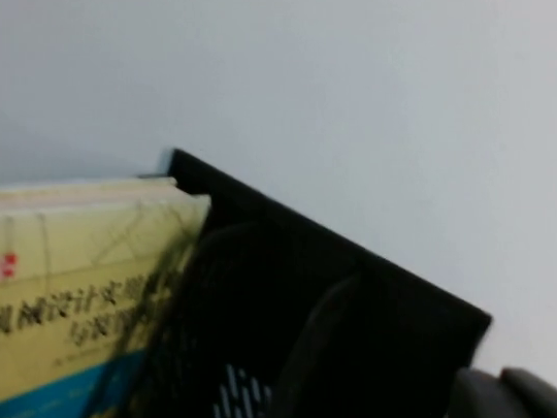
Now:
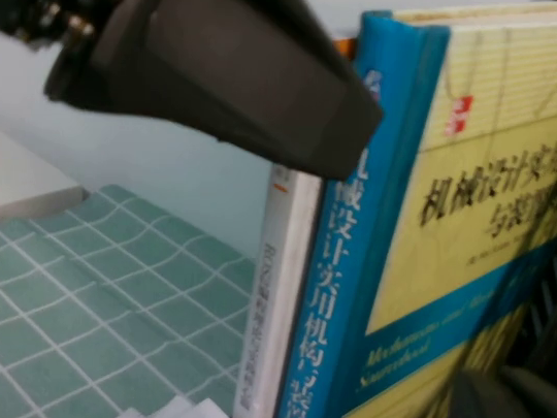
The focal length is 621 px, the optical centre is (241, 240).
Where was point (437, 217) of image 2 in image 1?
[5, 333]
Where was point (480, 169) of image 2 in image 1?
[42, 299]
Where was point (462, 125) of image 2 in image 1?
[11, 272]
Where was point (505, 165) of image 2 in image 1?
[72, 296]
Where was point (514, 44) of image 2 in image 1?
[49, 222]
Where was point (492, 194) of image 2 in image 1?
[64, 315]
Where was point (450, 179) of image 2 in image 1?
[9, 306]
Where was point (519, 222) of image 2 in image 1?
[105, 333]
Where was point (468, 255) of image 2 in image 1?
[52, 359]
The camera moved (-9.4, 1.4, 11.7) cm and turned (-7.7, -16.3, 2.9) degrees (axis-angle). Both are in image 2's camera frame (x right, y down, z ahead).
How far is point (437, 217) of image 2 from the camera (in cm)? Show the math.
Same point in image 1: (5, 333)
Lens distortion: small
Corrected for the turn = (5, 333) rotated by (7.7, 16.3, -2.9) degrees = (196, 252)
Disparity in x = 196 − 437 = -241 px
Pixels from centre = 196 − 241 = -45 px
Depth = (focal length × move right − pixels from centre × move ahead) / disparity = (621 × (-9.4) − (-45) × 11.7) / (-241) = (-5837.4 − (-526.5)) / (-241) = -5310.9 / (-241) = 22.0 cm
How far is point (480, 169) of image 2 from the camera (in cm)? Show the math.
Same point in image 1: (42, 299)
Lens distortion: small
Corrected for the turn = (42, 299) rotated by (7.7, 16.3, -2.9) degrees = (227, 219)
Disparity in x = 227 − 480 = -253 px
Pixels from centre = 227 − 241 = -14 px
Depth = (focal length × move right − pixels from centre × move ahead) / disparity = (621 × (-9.4) − (-14) × 11.7) / (-253) = (-5837.4 − (-163.8)) / (-253) = -5673.6 / (-253) = 22.4 cm
